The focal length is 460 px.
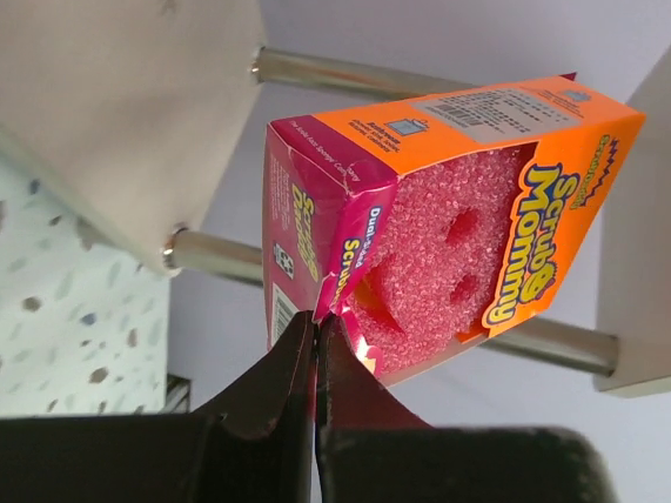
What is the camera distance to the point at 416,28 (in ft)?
1.16

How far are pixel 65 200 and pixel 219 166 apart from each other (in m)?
0.13

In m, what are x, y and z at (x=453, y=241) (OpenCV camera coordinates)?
(0.039, -0.003, 0.151)

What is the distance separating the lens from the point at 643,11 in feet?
1.06

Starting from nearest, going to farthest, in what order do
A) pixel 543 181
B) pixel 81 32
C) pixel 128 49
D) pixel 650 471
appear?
1. pixel 543 181
2. pixel 81 32
3. pixel 128 49
4. pixel 650 471

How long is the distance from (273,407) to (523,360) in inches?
15.81

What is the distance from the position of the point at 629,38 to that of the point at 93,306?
0.44m

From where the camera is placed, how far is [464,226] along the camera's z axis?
5.88 inches

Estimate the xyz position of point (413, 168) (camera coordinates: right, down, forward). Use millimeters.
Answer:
(20, -21, 118)

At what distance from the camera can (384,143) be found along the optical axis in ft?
0.41

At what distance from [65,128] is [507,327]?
0.20 metres

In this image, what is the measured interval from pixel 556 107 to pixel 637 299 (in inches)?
5.65

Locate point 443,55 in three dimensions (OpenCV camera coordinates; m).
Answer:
(0.086, -0.155, 0.358)

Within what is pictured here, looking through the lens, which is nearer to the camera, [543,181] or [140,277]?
[543,181]

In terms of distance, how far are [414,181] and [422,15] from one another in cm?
28.1

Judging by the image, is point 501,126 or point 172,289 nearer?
point 501,126

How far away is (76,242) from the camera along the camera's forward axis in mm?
300

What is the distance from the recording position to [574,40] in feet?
1.11

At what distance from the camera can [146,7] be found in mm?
214

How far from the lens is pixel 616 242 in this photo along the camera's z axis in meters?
0.28

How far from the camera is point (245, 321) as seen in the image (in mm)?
480

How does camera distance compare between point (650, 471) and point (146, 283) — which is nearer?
point (146, 283)

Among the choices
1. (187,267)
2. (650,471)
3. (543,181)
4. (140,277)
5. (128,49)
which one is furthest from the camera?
(650,471)
